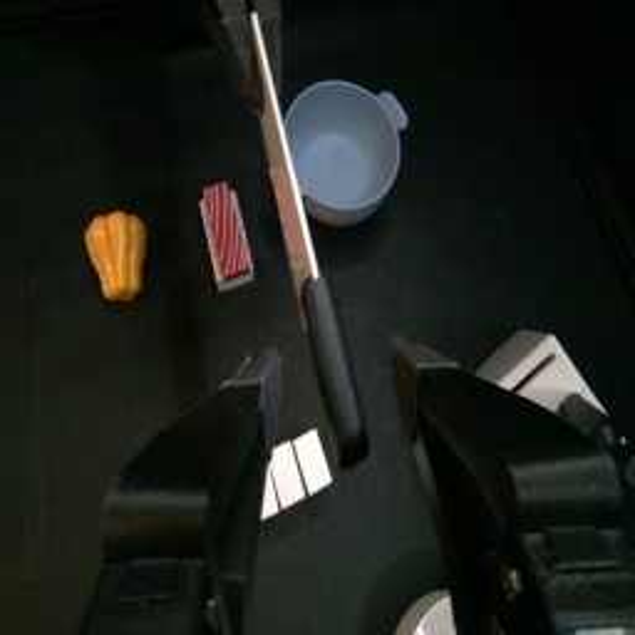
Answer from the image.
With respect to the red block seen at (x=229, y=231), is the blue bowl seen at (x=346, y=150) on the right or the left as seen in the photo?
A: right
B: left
A: right
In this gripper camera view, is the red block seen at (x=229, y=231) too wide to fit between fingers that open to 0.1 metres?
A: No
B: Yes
A: No
